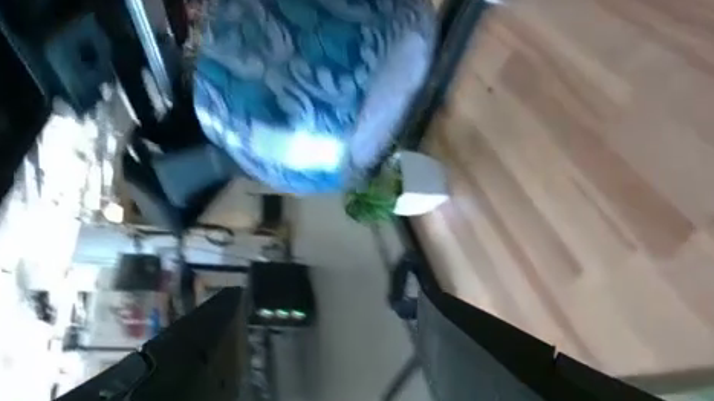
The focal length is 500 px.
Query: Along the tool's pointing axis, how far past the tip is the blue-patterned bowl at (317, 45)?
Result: 0.4 inches
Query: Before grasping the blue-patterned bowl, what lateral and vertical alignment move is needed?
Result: left 0.2 inches and up 2.2 inches
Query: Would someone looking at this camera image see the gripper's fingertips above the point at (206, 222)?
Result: no
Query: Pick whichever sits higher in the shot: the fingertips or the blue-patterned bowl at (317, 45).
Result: the blue-patterned bowl at (317, 45)
